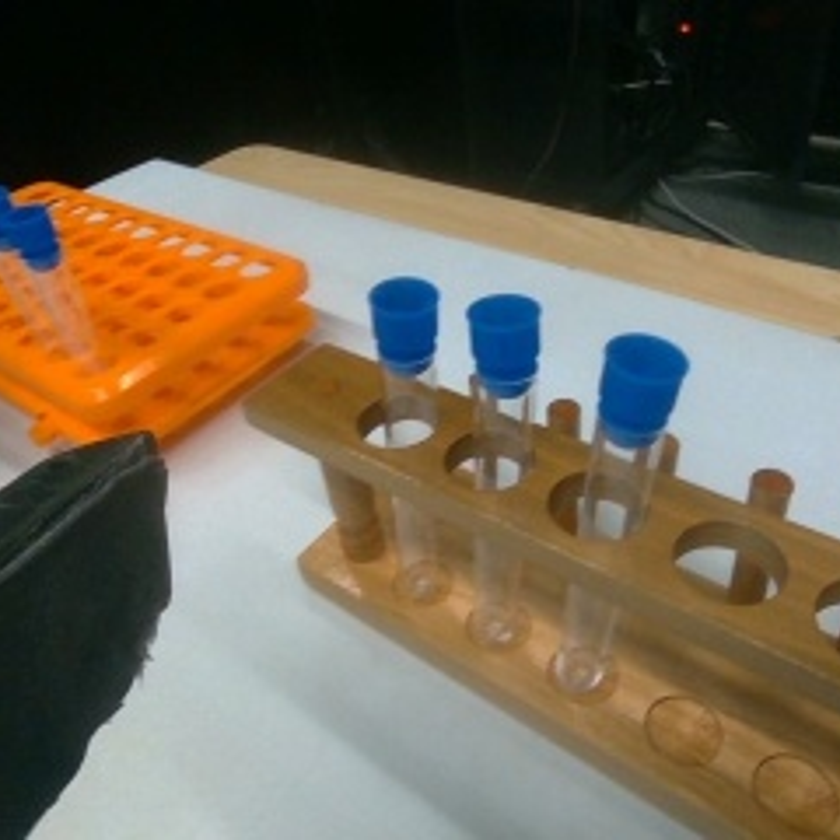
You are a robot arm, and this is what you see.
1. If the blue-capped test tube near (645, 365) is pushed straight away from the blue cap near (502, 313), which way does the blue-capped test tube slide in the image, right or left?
right
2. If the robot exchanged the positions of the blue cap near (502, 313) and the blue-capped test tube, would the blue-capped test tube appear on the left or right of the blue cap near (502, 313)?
left
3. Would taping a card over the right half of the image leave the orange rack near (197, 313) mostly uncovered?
yes
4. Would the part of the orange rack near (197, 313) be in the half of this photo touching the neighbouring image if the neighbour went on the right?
no
